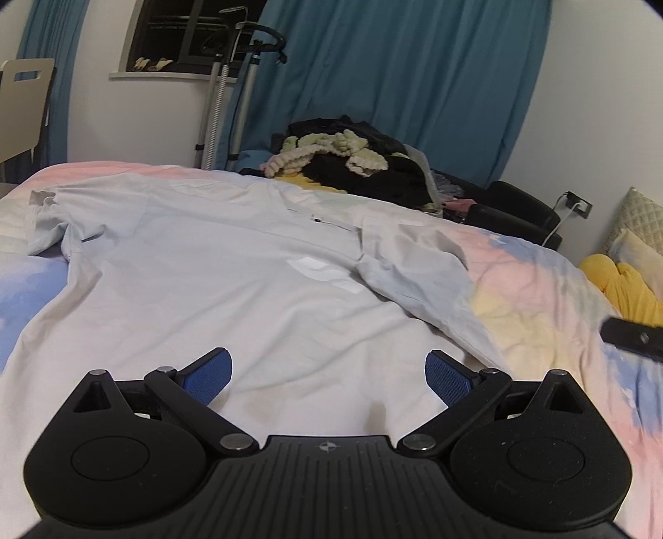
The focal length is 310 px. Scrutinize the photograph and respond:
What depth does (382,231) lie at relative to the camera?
528 millimetres

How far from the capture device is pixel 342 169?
1.20 meters

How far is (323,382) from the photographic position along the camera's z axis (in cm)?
21.9

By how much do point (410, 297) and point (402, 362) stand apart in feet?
0.38

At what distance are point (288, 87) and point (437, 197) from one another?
892mm

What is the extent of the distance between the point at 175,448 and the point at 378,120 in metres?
1.71

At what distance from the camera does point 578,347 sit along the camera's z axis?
419mm

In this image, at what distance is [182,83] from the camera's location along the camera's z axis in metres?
1.19

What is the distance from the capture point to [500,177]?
5.905ft

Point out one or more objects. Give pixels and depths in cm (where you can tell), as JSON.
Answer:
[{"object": "spread shirt", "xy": [207, 282], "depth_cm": 28.3}, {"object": "yellow cushion", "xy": [625, 286]}]

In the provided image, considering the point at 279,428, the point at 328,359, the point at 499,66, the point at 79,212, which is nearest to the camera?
the point at 279,428

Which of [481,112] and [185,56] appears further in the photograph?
[481,112]

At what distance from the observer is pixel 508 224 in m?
1.12

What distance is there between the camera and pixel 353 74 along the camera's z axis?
1321mm

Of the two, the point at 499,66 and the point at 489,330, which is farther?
the point at 499,66

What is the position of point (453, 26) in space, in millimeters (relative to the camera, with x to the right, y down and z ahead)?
(699, -1393, 1186)

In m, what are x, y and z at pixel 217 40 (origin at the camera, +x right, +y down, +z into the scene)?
(-0.444, -0.960, 0.924)

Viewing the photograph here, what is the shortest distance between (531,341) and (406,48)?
5.158 ft
